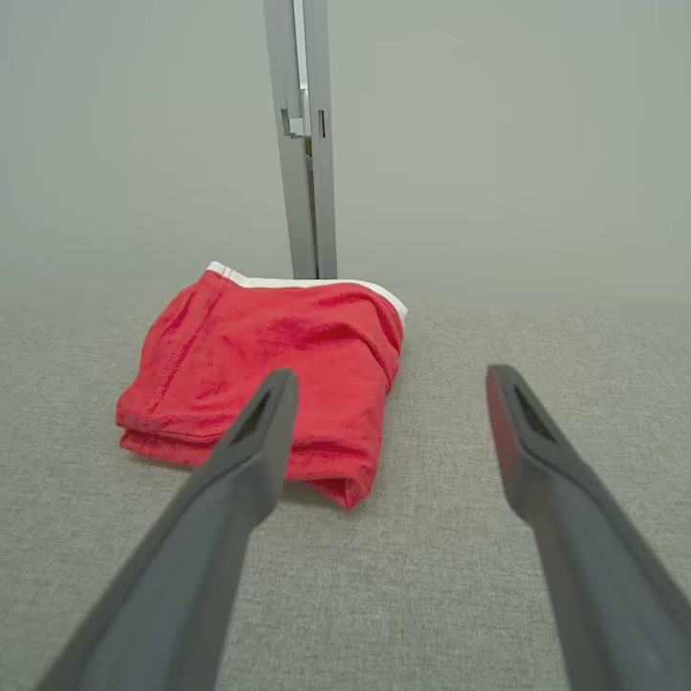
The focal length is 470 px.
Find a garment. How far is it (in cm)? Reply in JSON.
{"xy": [241, 327], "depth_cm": 30.3}
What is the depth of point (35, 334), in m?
0.378
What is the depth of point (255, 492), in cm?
8.1
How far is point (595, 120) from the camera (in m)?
0.628
